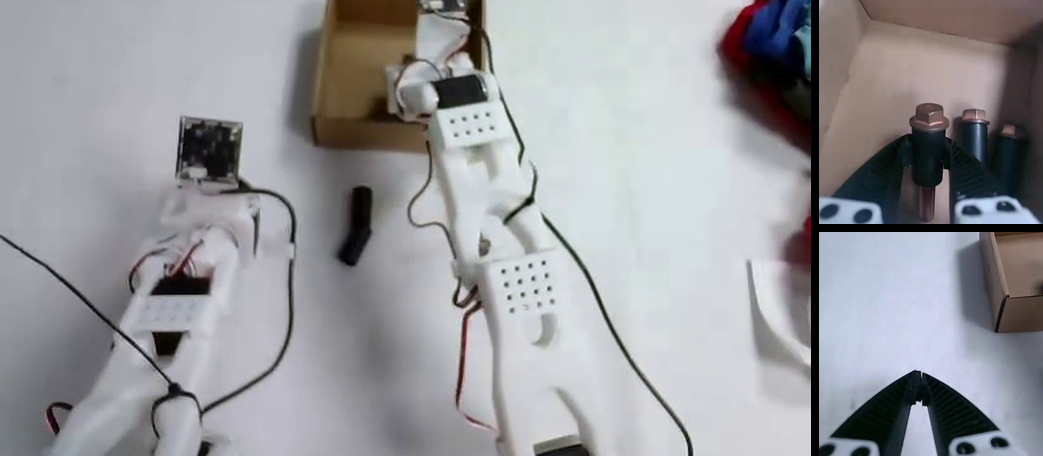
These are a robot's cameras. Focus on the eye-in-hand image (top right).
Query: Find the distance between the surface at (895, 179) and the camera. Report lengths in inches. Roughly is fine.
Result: 4 in.
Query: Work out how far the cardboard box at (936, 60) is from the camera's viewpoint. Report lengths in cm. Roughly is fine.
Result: 17 cm.
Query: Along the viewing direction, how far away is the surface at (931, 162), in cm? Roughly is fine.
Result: 12 cm.
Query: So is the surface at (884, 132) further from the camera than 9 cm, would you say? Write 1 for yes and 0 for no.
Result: 1
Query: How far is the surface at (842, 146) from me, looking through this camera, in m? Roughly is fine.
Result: 0.16 m.
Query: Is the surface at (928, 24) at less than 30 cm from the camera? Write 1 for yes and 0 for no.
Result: 1
